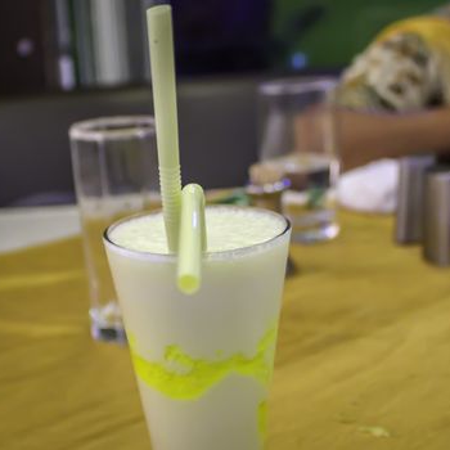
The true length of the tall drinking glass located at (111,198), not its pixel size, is 14 cm.
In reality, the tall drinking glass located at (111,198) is 5 cm wide.
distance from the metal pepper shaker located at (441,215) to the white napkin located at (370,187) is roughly 14 cm
